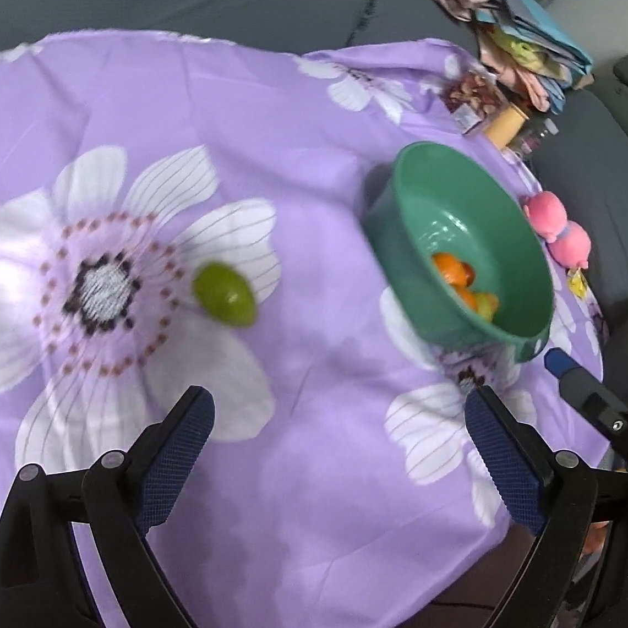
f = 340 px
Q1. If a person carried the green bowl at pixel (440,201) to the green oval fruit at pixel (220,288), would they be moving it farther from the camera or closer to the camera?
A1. closer

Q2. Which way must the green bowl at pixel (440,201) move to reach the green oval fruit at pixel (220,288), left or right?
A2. left

